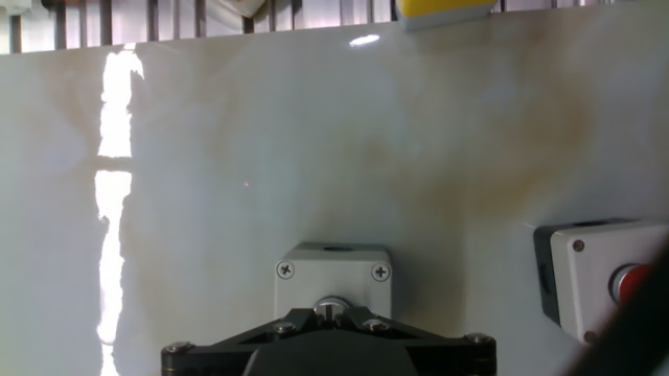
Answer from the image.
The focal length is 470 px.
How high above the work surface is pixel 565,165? 0 centimeters
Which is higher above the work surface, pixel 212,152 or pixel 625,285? Pixel 625,285
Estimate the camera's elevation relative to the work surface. 38 centimeters
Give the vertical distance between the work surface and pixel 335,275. 8 centimeters
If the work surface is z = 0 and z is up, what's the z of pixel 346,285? 8 centimeters
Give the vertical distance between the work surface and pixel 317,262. 8 centimeters
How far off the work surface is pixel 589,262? 7 centimeters
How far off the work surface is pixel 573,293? 7 centimeters
